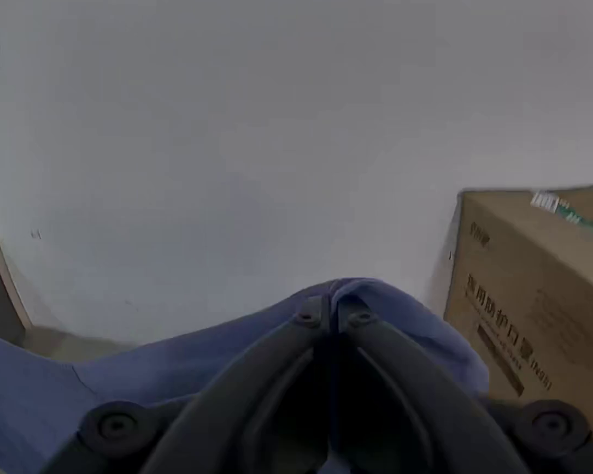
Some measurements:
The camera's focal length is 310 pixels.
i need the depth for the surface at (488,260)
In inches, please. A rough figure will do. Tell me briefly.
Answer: Relative to the camera, the surface at (488,260) sits at a depth of 23 in.
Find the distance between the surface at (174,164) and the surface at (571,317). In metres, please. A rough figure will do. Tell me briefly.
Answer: The straight-line distance between the surface at (174,164) and the surface at (571,317) is 0.83 m.
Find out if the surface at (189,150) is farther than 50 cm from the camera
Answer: yes
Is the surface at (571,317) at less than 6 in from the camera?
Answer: no
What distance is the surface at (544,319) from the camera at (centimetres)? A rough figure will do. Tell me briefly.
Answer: The surface at (544,319) lies at roughly 40 cm from the camera.
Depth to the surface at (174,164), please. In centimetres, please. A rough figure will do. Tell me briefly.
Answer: The camera is separated from the surface at (174,164) by 69 cm.
